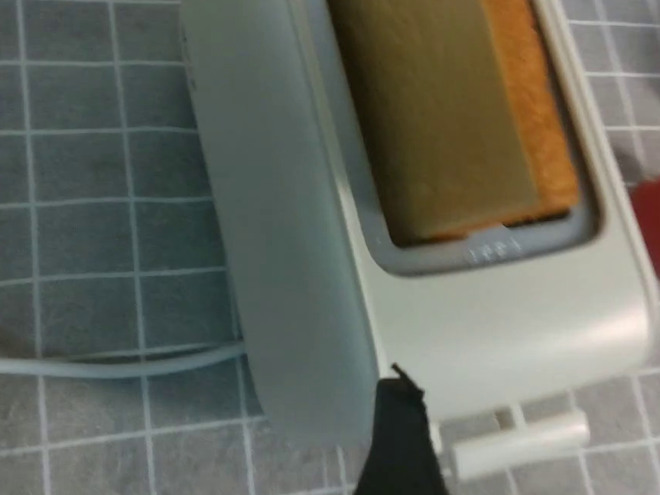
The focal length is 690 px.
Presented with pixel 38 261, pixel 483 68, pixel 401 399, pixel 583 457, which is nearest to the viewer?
pixel 401 399

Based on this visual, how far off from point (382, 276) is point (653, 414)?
1.041 feet

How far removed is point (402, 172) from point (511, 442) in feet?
0.31

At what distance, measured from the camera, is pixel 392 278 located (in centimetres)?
20.7

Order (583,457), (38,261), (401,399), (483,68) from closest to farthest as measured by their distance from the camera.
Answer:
(401,399), (483,68), (38,261), (583,457)

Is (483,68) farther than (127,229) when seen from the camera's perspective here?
No

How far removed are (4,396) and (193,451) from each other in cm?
9.2

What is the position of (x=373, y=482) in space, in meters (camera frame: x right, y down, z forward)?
(0.005, 0.029, 0.085)

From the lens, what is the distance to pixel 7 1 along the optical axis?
35.7 cm

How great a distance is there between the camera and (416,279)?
0.21 m

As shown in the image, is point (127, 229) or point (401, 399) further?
point (127, 229)

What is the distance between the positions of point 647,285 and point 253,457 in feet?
0.67

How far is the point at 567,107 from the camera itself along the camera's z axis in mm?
248

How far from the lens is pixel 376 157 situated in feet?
0.74

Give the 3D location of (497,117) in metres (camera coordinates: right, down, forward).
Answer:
(0.046, -0.036, 0.192)

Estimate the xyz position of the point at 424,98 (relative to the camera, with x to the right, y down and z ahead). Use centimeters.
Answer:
(2.9, -4.5, 21.1)

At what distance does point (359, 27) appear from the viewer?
23.0 centimetres

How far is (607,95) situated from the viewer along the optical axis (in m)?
0.48

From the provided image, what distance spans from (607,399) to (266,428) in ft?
0.72

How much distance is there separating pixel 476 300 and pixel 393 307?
0.03 meters

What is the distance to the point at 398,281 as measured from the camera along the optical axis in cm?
20.6

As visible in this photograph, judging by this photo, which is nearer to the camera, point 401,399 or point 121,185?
point 401,399

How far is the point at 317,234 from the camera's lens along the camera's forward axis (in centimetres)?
21.9
